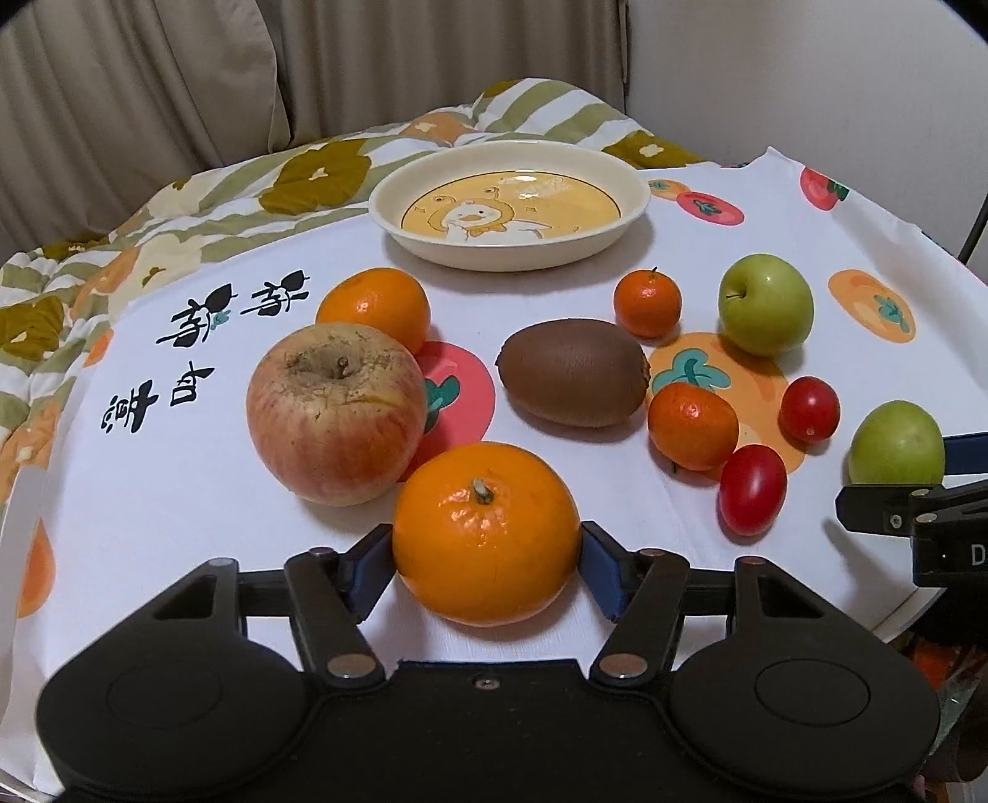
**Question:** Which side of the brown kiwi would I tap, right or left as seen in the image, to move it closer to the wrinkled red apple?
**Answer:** right

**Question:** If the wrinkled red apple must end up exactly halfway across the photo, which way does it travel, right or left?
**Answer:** right

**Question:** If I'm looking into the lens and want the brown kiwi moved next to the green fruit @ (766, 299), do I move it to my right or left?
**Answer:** left

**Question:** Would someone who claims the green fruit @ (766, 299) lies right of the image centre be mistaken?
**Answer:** no

